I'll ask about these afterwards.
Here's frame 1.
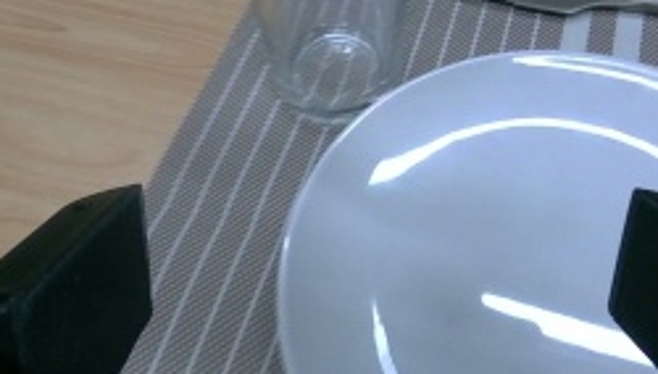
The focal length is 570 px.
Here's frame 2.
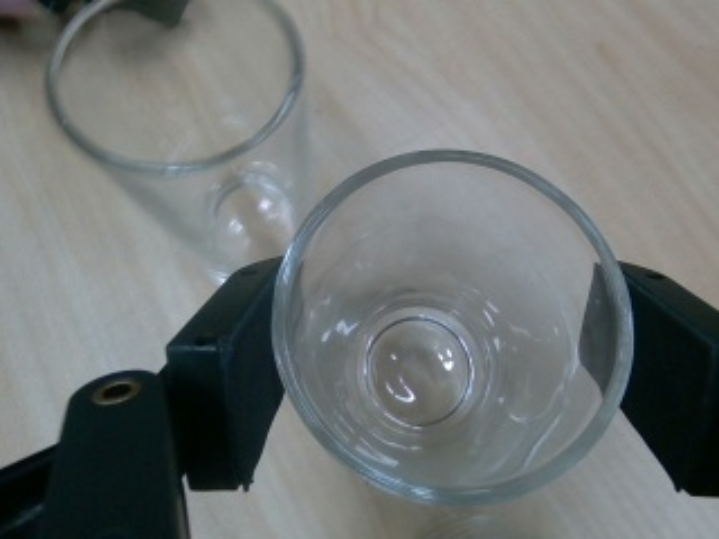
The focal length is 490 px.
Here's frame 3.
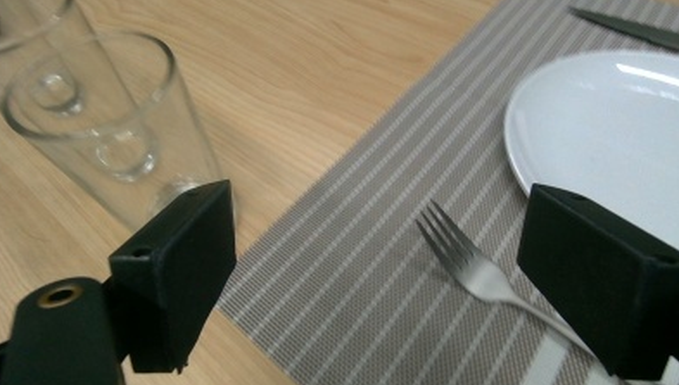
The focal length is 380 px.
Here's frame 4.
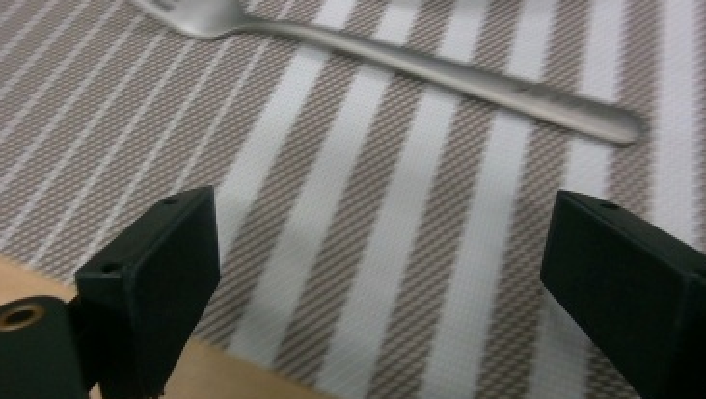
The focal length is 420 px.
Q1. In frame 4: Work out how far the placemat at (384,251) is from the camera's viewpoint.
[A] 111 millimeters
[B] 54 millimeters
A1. A

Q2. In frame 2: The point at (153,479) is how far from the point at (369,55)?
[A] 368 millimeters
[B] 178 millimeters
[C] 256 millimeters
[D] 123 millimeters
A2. C

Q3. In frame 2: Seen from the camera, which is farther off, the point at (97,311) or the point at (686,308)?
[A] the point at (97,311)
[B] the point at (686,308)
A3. A

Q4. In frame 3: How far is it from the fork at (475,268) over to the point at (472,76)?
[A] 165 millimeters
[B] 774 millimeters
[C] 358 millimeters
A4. A

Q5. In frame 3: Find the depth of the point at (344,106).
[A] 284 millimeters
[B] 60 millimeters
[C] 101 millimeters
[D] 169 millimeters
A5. A

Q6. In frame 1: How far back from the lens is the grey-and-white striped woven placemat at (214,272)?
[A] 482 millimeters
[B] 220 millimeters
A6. B

